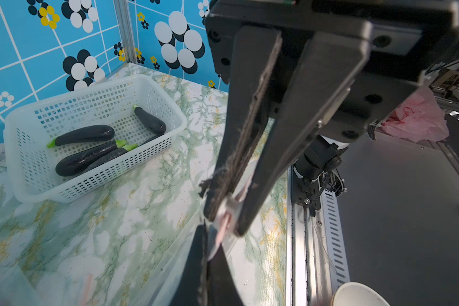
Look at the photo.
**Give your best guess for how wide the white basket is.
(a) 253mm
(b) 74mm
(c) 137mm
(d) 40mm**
a

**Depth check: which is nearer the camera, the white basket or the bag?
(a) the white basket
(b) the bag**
a

